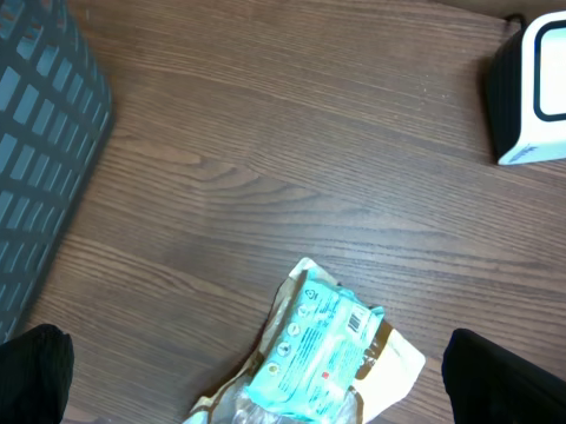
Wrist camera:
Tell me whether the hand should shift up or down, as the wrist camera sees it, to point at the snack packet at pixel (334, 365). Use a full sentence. As shown by the wrist cam, the gripper reaches the snack packet at pixel (334, 365) in aim by moving down.
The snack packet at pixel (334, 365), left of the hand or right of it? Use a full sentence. To center on the snack packet at pixel (334, 365), the arm must translate right.
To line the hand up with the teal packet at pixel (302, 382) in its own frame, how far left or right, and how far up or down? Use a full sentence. The in-plane displacement from the gripper axis to the teal packet at pixel (302, 382) amounts to 4.5 cm right and 20.4 cm down.
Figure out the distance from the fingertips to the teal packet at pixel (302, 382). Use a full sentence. The gap between the jaw tips and the teal packet at pixel (302, 382) is about 26.3 cm.
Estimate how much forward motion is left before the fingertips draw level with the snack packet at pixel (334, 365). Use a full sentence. The forward distance from the fingertips along the gripper's pointing direction to the snack packet at pixel (334, 365) is 16.9 cm.
